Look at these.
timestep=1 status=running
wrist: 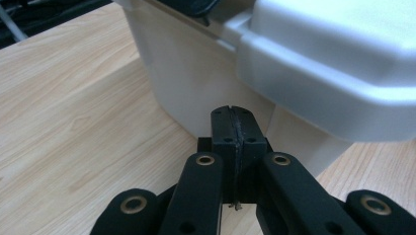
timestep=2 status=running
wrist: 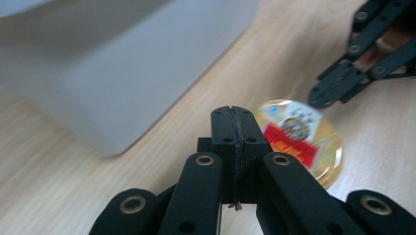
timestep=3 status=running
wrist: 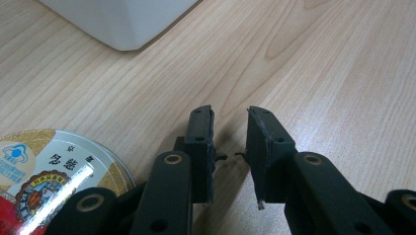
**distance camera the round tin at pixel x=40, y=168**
7.7cm

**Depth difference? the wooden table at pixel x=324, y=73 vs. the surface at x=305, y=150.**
2.2cm

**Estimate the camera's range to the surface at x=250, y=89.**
12.5cm

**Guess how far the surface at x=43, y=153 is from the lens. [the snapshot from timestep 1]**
19.8cm

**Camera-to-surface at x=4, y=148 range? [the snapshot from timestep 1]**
20.2cm

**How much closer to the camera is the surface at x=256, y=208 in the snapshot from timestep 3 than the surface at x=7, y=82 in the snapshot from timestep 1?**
15.4cm

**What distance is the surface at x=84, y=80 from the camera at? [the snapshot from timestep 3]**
11.8cm

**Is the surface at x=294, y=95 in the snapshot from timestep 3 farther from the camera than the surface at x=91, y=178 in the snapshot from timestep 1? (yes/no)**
no

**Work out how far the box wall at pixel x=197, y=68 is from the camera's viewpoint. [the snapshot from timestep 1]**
13.3cm

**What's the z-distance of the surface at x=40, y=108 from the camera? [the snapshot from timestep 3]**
10.9cm

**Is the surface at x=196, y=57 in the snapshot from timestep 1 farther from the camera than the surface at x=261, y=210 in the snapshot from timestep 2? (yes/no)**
yes

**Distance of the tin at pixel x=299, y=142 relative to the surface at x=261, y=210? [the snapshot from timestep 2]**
7.8cm

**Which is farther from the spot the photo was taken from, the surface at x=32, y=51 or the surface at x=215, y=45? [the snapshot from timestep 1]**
the surface at x=32, y=51

